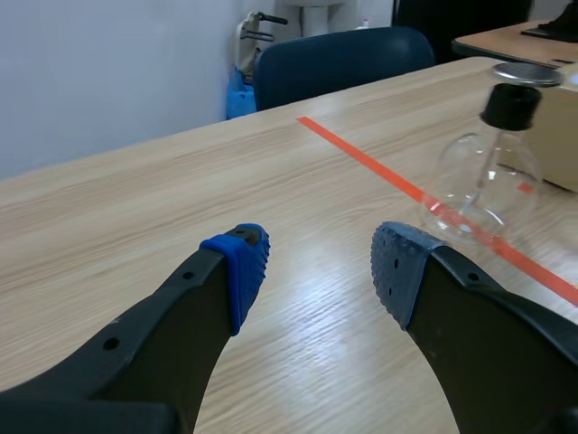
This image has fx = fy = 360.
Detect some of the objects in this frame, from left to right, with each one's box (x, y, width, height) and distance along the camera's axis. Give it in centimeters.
dark blue chair: [253, 27, 182, 83]; 67.1 cm
red tape strip: [297, 117, 281, 189]; 33.7 cm
clear glass bottle: [419, 83, 122, 164]; 29.9 cm
cardboard box: [525, 64, 53, 128]; 39.4 cm

